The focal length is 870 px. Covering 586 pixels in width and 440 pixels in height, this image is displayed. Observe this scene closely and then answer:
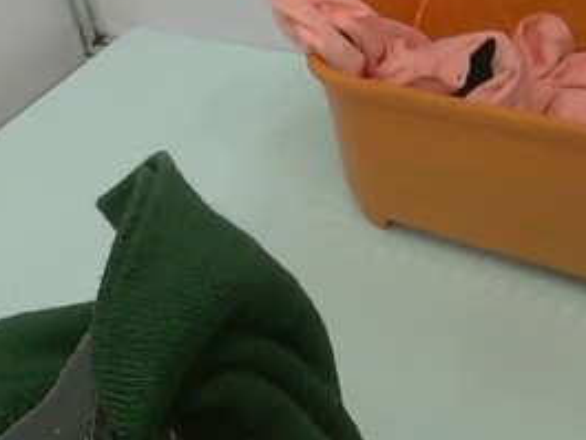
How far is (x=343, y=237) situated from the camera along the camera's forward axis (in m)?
0.781

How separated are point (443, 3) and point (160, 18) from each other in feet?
1.400

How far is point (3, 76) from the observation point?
1.101 m

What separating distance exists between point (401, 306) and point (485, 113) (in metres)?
0.177

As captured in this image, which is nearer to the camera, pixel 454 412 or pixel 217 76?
pixel 454 412

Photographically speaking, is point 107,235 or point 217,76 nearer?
point 107,235

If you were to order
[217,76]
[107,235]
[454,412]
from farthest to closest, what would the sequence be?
1. [217,76]
2. [107,235]
3. [454,412]

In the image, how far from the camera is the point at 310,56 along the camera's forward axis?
69.5cm

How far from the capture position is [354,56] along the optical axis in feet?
2.327

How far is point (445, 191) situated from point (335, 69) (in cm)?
12.8

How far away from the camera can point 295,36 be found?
68.8 centimetres

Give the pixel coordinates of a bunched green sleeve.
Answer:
(206,323)

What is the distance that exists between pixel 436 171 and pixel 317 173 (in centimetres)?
19.0

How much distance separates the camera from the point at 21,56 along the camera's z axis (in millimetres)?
1118

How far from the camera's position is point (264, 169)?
0.873 m

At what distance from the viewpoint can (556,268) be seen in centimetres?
70.1

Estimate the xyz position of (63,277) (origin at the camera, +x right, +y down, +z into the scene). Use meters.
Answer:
(-0.217, 0.058, 0.790)

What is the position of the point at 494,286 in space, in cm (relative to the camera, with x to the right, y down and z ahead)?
(15.5, 5.5, 71.4)
